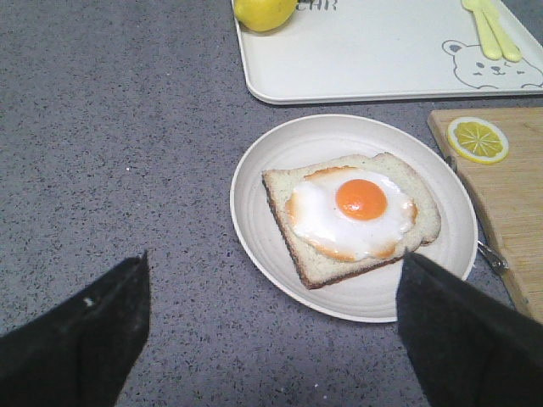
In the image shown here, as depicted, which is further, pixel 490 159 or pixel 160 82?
pixel 160 82

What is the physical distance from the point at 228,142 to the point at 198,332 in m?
0.180

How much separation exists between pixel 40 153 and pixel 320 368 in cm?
29.5

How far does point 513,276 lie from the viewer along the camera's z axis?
324 millimetres

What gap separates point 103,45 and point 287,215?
0.305 metres

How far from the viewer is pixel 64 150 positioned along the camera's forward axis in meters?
0.375

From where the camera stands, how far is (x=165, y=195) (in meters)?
0.356

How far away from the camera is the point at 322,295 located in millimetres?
308

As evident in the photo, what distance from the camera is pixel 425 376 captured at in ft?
0.301

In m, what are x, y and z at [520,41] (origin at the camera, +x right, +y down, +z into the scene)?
(0.319, -0.184, 0.538)

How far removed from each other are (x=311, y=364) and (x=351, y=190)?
5.35 inches

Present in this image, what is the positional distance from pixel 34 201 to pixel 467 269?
1.128ft

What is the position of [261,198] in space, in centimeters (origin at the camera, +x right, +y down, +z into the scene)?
(-0.9, 1.2, 36.0)

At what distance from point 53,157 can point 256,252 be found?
204 mm

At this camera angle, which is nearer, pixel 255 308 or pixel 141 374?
pixel 141 374

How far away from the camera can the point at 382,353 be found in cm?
29.4

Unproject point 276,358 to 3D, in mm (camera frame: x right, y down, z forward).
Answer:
(3, 118, 284)

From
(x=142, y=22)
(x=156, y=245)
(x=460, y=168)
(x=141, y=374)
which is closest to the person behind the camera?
(x=141, y=374)

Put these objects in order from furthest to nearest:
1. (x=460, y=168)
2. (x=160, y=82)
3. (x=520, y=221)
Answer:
(x=160, y=82) > (x=460, y=168) > (x=520, y=221)

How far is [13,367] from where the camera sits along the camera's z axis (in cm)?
6.1

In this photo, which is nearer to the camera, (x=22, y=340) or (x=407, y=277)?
(x=22, y=340)

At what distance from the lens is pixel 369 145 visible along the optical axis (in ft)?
1.297

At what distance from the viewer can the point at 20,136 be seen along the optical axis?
0.381 metres
